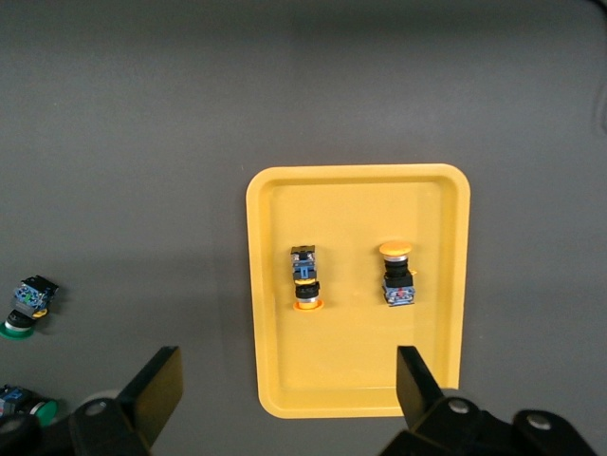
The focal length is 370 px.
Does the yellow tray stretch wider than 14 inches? No
